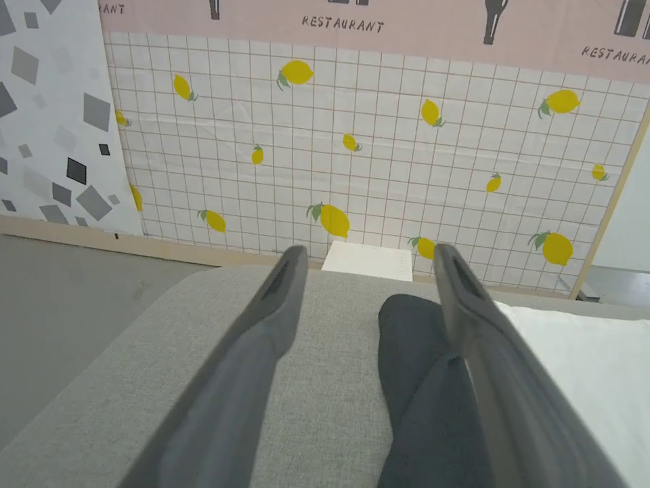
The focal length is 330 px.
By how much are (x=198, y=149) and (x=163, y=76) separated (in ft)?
0.594

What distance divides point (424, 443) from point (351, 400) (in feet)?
0.189

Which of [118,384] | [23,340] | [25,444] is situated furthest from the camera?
[23,340]

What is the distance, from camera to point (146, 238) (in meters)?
1.052

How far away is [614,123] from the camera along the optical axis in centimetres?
65.4

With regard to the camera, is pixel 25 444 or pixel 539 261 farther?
pixel 539 261

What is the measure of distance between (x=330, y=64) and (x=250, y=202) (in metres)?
0.406

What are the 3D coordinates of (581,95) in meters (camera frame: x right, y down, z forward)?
(0.549, -0.320, 0.645)

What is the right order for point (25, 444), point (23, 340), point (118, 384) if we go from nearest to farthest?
point (25, 444)
point (118, 384)
point (23, 340)

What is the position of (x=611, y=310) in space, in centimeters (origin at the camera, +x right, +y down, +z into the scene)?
(31.5, 7.5, 33.6)

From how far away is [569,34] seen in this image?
0.605 meters

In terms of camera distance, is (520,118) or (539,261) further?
(539,261)

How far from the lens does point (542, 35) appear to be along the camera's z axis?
61.6cm

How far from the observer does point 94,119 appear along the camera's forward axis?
0.890 metres

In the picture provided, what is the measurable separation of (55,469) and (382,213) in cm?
75.5

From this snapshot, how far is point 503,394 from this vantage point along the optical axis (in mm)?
73

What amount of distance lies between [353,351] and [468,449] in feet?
0.366

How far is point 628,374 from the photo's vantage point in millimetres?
247

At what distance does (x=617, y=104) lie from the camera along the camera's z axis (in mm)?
638

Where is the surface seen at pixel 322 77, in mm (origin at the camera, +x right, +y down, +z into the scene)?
(-6, -377, 742)

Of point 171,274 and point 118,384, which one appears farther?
point 171,274

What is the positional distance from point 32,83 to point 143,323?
0.935 metres

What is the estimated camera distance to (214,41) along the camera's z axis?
752 millimetres
